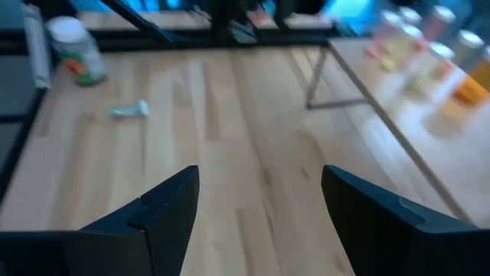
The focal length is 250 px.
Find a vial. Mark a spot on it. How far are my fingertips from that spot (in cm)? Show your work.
Where the fingertips would meet: at (267, 177), depth: about 10.9 cm
Vial: at (131, 111), depth: about 45.5 cm
Ahead = object depth - fingertip depth = 45.5 - 10.9 = 34.6 cm
Right of the fingertips: about -21.7 cm
Down from the fingertips: about -6.2 cm
Total distance = sqrt(ahead^2 + right^2 + down^2) = sqrt(34.6^2 + (-21.7)^2 + (-6.2)^2) = 41.3 cm
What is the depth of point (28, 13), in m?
0.460
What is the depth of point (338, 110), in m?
0.523
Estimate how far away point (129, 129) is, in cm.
43.8
